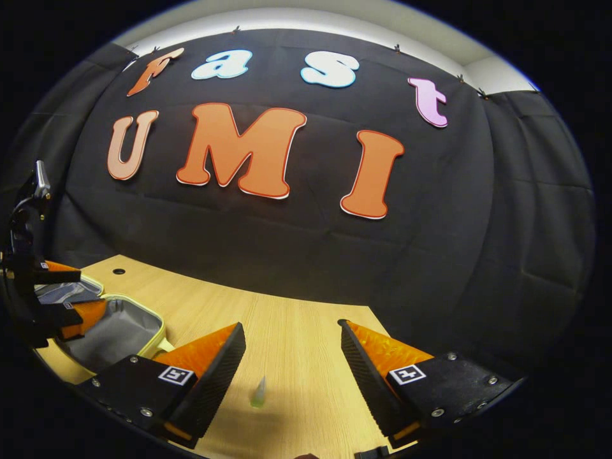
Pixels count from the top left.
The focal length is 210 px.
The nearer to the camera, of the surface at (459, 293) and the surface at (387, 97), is the surface at (387, 97).
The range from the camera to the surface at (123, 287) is 43.2 centimeters.
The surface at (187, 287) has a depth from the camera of 58.2 centimeters.
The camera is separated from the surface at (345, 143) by 53.7 centimeters.
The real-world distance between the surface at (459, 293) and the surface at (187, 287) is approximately 115.3 centimeters.
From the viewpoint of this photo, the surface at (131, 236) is 55.6 centimeters away.
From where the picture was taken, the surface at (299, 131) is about 51.6 centimeters away.
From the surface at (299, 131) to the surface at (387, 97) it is 35.2 centimeters.
